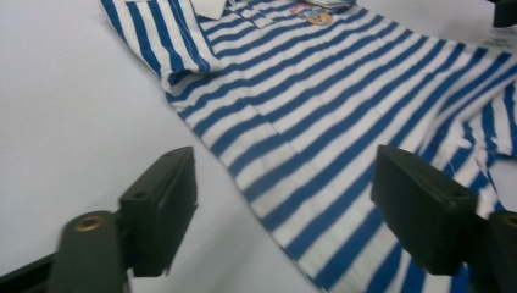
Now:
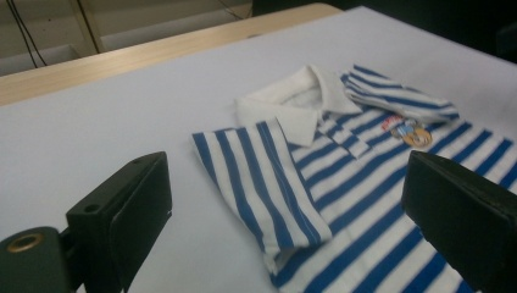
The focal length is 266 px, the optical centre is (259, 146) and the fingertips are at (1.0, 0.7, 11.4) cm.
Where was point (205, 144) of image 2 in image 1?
[113, 7]
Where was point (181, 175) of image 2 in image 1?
[93, 37]
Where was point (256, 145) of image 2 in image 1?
[165, 13]
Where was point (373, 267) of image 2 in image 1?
[257, 95]
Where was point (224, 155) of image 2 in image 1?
[133, 17]
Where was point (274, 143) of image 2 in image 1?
[183, 11]
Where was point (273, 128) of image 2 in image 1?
[183, 1]
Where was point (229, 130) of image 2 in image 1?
[140, 1]
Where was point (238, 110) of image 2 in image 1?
out of view
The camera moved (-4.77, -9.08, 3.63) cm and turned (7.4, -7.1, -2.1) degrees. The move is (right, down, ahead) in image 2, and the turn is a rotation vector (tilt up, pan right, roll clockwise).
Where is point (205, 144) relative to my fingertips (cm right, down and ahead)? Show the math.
Match in image 1: (113, 7)
Lens distortion: small
With the camera's turn undone = (113, 7) rotated by (-7.4, 7.1, 2.1) degrees = (164, 50)
Shift in y = 50 - 144 = -94 px
Pixels from centre = 50 - 146 = -96 px
Depth = (focal length * move down - pixels from centre * move ahead) / shift = (266 * (-9.08) - (-96) * 3.63) / (-94) = (-2415.28 - (-348.48)) / (-94) = -2066.8 / (-94) = 22.0 cm
Right of the camera = (x - centre x) * depth / focal length = (205 - 259) * 22.0 / 266 = -4.5 cm
Down from the camera = (y - centre y) * depth / focal length = (144 - 146) * 22.0 / 266 = -0.2 cm
Offset = (right, down, depth) - fingertips = (-4.5, -0.2, 22.0) - (1.0, 0.7, 11.4) = (-5.5, -0.9, 10.6) cm
Between the fingers? no
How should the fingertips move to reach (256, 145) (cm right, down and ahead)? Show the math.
Match in image 1: (165, 13)
Lens distortion: small
With the camera's turn undone = (165, 13) rotated by (-7.4, 7.1, 2.1) degrees = (208, 55)
Shift in y = 55 - 145 = -90 px
Pixels from centre = 55 - 146 = -91 px
Depth = (focal length * move down - pixels from centre * move ahead) / shift = (266 * (-9.08) - (-91) * 3.63) / (-90) = (-2415.28 - (-330.33)) / (-90) = -2084.95 / (-90) = 23.2 cm
Right of the camera = (x - centre x) * depth / focal length = (256 - 259) * 23.2 / 266 = -0.3 cm
Down from the camera = (y - centre y) * depth / focal length = (145 - 146) * 23.2 / 266 = -0.1 cm
Offset = (right, down, depth) - fingertips = (-0.3, -0.1, 23.2) - (1.0, 0.7, 11.4) = (-1.3, -0.8, 11.8) cm
Between the fingers? no
